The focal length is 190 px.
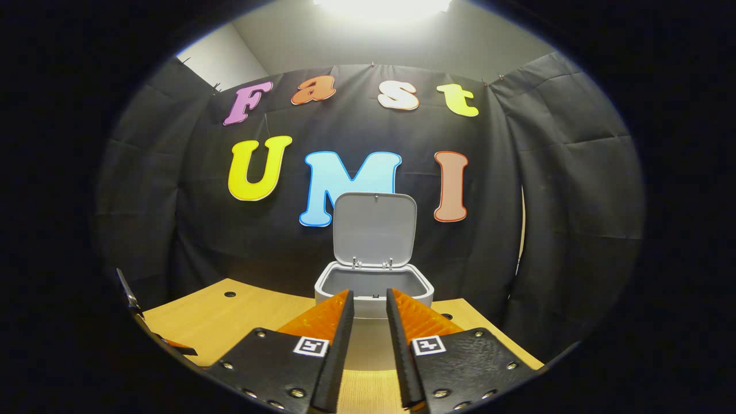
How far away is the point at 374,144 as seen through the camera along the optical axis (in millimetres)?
631

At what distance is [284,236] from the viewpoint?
2.069 ft

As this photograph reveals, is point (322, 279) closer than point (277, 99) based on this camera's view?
Yes

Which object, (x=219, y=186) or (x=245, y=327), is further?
(x=219, y=186)

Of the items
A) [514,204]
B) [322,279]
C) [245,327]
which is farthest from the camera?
[514,204]

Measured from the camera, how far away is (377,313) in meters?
0.241

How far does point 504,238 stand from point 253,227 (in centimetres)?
104.6

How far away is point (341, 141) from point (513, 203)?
771 mm

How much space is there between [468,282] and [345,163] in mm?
739

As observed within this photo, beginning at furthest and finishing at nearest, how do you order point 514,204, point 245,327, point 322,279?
point 514,204 > point 245,327 > point 322,279

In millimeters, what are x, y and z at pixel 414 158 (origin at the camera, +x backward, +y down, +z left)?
(-628, -224, -162)

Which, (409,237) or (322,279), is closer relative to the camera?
(322,279)

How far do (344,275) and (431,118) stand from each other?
0.731 meters

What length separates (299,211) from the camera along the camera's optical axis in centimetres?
62.6

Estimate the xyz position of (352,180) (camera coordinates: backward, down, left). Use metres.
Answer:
(-0.615, -0.125, 0.060)

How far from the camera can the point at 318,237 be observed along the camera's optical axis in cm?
62.7

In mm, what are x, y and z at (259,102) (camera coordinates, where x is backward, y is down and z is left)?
(-646, -647, 572)

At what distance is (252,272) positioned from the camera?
653mm

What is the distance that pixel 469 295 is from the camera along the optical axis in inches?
25.46

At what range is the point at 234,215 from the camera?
2.062 ft

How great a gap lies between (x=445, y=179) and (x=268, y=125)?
31.35 inches

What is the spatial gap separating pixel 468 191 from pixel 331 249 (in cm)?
57.6

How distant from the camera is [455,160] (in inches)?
24.64
